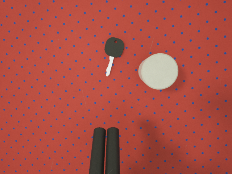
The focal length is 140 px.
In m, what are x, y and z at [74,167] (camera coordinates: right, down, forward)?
(-0.070, 0.136, 0.245)

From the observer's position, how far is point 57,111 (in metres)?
0.236

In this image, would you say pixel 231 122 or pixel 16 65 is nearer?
pixel 231 122

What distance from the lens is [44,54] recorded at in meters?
0.226

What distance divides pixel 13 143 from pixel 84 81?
17.0 centimetres

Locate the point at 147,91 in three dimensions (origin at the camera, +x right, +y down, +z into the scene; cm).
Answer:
(4.8, 0.7, 21.8)

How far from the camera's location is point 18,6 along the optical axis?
221 mm

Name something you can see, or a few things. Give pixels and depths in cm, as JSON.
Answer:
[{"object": "key", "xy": [113, 50], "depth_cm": 21.2}, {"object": "cylinder", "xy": [158, 71], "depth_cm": 15.4}]

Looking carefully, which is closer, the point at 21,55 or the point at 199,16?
the point at 199,16

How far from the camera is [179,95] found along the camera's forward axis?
21.4 cm

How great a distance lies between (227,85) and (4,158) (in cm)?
38.4

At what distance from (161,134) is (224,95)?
0.106 meters

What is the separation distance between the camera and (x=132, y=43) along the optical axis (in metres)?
0.211

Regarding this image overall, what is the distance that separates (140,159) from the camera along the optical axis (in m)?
0.232

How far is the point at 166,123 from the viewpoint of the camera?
0.725 feet

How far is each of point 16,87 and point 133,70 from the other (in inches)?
7.56

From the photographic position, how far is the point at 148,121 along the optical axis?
223 millimetres
